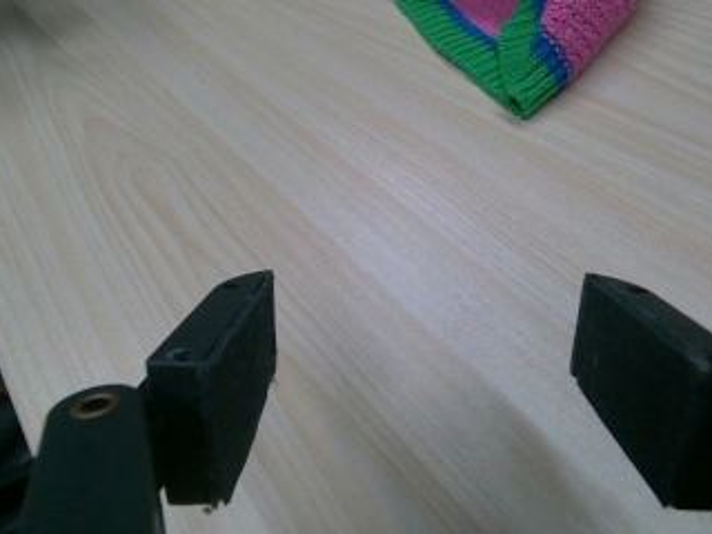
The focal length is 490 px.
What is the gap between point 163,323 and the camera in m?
0.16

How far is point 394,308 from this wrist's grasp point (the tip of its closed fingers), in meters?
0.04

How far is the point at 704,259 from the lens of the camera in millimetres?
138

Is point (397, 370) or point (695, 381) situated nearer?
point (695, 381)

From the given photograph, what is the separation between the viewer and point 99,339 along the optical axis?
0.518 ft

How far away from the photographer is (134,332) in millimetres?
157

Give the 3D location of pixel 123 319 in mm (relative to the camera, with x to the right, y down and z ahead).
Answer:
(-76, 17, 161)

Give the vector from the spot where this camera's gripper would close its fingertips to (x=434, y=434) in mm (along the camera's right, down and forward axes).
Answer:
(6, 37, 12)

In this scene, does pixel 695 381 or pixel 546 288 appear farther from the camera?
pixel 546 288

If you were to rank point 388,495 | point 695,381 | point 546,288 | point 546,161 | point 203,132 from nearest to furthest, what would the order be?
point 695,381
point 388,495
point 546,288
point 546,161
point 203,132

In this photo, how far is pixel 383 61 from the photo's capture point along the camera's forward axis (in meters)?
0.22

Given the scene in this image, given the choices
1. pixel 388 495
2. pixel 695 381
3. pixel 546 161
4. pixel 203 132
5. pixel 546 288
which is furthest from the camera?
pixel 203 132

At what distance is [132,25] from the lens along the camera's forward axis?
278 mm

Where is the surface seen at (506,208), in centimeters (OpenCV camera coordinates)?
(5.1, -2.0, 16.1)

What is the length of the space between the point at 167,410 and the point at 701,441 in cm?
7.4

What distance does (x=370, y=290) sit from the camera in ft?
0.50

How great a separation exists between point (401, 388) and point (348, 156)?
0.313ft

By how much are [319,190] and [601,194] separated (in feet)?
0.32

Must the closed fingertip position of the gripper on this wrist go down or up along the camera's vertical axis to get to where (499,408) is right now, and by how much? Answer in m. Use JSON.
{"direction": "down", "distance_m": 0.030}

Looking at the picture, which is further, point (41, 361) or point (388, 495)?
point (41, 361)

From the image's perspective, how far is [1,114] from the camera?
0.803ft

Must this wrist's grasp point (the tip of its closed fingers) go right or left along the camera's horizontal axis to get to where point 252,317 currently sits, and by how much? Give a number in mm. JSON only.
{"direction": "left", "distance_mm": 32}

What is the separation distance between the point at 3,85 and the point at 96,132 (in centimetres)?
8.4

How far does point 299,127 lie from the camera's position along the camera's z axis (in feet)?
0.67

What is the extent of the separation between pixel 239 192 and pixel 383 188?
0.182 feet

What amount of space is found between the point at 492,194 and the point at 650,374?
0.10 meters

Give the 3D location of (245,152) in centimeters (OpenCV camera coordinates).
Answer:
(-4.5, -4.7, 19.9)
